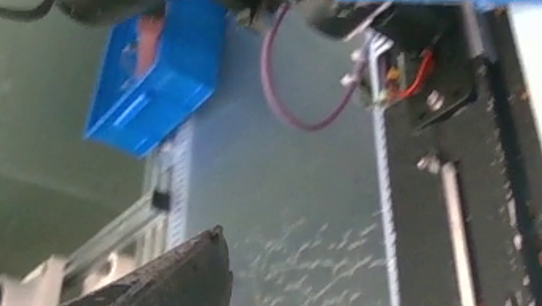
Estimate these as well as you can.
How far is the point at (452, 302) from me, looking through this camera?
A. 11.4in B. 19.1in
B.

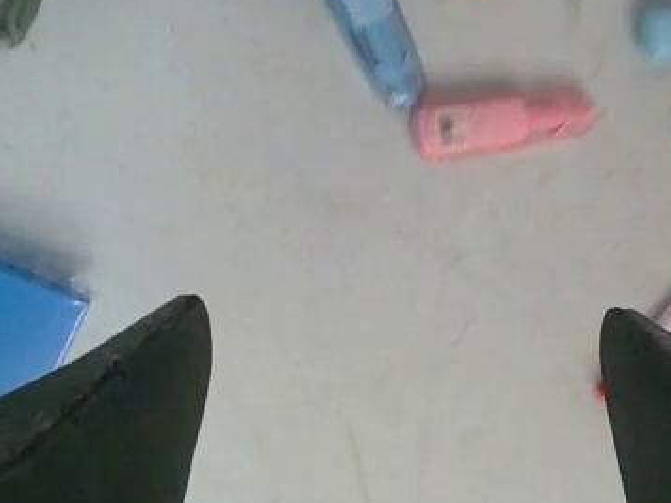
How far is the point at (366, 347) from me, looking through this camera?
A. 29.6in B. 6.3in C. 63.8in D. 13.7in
D.

